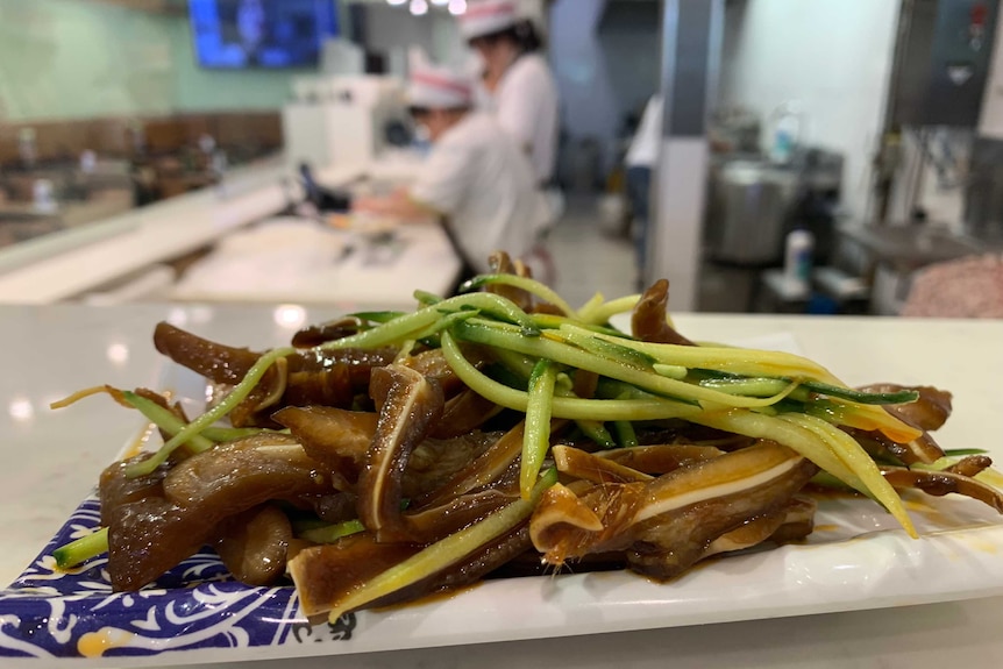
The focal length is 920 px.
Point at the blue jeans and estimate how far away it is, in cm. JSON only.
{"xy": [640, 207], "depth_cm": 467.1}
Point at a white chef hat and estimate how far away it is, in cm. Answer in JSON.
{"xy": [436, 85], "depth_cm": 324.9}
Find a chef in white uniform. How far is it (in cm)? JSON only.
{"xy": [464, 173], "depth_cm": 305.7}
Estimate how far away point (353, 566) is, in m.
1.21
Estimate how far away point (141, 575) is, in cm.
123.8
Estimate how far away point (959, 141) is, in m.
3.17
